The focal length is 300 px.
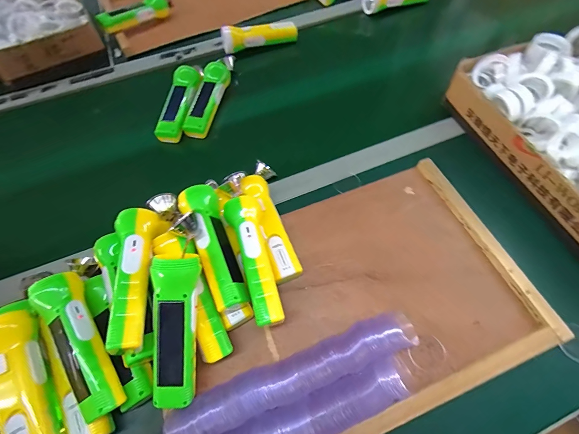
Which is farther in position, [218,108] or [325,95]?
[325,95]

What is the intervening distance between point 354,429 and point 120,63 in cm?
78.9

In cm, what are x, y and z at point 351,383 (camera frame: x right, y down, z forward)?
(7.0, 18.9, 34.3)

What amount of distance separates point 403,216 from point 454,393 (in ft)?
0.779

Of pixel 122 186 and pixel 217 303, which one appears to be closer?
pixel 217 303

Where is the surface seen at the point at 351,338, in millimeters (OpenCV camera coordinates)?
(74, 146, 363)

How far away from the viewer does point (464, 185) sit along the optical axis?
0.635m

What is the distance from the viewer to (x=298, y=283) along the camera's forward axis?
0.420m

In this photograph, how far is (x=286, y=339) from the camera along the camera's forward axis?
1.289ft

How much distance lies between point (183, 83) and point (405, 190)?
1.493ft

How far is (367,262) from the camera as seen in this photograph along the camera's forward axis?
0.435 metres

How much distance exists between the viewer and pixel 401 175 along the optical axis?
0.500 m

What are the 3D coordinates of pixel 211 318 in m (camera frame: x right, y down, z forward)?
(-0.091, 0.119, 0.356)

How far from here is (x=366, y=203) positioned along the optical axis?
47.9 centimetres

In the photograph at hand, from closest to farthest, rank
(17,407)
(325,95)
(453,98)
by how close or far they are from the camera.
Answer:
(17,407), (453,98), (325,95)

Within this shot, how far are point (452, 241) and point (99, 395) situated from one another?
0.476m

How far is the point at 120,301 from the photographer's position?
1.023 ft

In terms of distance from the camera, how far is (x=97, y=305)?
383mm

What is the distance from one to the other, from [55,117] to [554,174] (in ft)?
3.000

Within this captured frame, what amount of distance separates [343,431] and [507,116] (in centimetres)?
47.6

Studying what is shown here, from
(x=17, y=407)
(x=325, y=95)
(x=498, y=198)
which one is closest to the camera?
(x=17, y=407)

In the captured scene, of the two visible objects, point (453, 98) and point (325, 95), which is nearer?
point (453, 98)

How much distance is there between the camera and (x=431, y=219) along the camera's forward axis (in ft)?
1.516
